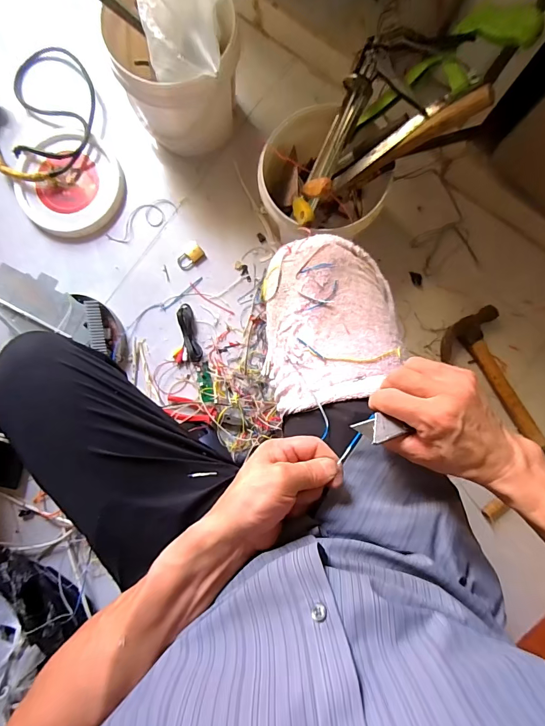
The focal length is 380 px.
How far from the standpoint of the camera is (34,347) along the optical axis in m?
0.426

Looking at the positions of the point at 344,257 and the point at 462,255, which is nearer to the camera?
the point at 344,257

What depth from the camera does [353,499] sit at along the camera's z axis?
363mm

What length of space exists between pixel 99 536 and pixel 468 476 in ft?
1.218

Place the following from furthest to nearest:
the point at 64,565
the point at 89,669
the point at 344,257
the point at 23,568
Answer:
1. the point at 64,565
2. the point at 23,568
3. the point at 344,257
4. the point at 89,669

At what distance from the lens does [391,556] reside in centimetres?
31.4

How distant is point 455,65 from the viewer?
22.52 inches

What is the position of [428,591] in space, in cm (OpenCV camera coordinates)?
(12.1, 17.9, 29.0)

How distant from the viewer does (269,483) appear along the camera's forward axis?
0.994 feet

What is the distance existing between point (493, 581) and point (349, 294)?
33.3 cm

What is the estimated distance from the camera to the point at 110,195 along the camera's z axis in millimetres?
828

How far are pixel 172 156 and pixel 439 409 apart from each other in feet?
2.503

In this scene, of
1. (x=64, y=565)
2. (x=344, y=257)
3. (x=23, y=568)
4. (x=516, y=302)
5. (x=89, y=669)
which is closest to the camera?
(x=89, y=669)

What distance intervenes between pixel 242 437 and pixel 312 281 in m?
0.426

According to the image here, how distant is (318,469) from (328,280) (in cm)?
22.2

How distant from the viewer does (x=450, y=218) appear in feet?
2.669

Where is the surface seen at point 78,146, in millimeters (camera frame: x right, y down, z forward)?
(-416, -461, 819)

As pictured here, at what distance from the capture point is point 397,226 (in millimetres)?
821

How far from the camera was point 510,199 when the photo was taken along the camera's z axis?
2.503 feet

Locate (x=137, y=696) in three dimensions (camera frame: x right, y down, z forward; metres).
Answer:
(-0.089, 0.219, 0.234)

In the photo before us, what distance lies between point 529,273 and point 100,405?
844 mm

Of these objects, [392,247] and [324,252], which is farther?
[392,247]

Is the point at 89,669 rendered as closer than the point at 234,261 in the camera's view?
Yes
